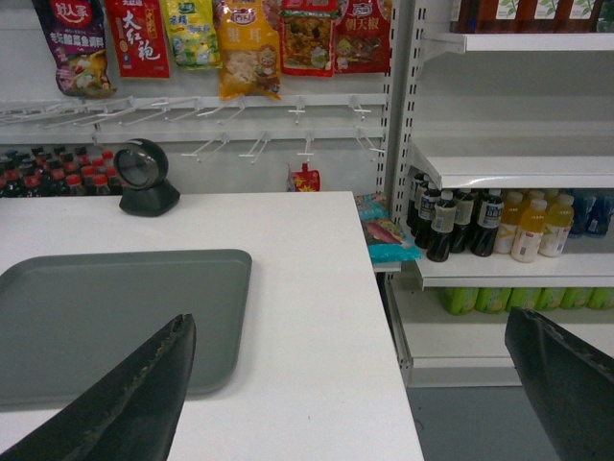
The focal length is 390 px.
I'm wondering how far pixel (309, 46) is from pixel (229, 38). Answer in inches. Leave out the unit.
8.1
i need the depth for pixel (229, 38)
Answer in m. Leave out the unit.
0.988
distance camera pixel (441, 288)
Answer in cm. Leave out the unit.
133.8
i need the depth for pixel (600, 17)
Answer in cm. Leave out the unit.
86.1
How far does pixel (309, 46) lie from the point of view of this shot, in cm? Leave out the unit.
101.7
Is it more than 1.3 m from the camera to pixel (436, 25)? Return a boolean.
false
